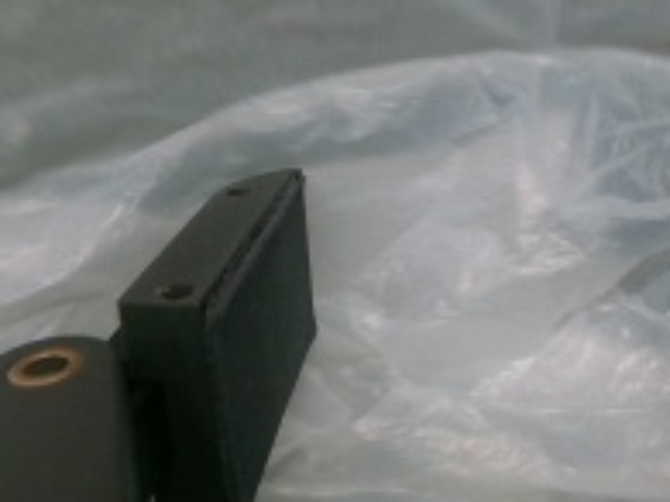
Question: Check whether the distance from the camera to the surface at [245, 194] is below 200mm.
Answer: Yes.

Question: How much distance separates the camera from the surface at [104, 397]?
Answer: About 74mm.

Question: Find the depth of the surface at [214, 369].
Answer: 80mm.

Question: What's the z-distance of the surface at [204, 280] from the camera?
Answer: I'd say 82mm.

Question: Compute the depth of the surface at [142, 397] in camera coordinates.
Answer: Approximately 80mm.

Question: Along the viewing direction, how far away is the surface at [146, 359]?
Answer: 81mm from the camera.

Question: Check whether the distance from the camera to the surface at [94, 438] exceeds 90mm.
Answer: No.

